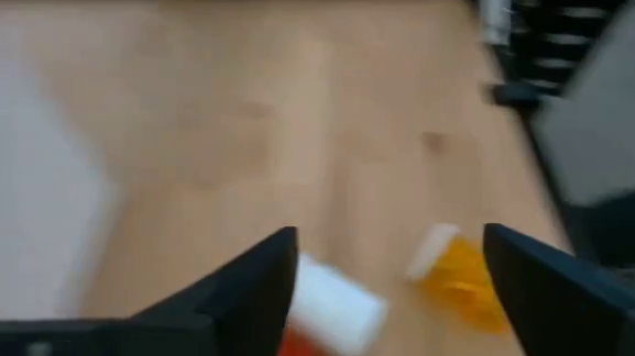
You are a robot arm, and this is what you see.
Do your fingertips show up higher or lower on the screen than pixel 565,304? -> The fingertips are higher in the image.
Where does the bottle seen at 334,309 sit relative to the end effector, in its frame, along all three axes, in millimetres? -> Estimate: 23 mm left, 98 mm down and 81 mm forward.
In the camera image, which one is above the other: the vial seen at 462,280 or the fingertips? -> The fingertips appear above the vial seen at 462,280 in the camera image.
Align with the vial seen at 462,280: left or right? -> It's right for the vial seen at 462,280.
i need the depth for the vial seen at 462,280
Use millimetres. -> Approximately 232 mm.
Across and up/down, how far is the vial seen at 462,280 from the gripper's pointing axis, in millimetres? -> To line the gripper up with the vial seen at 462,280 in its own frame, it should move 60 mm right and 90 mm down.
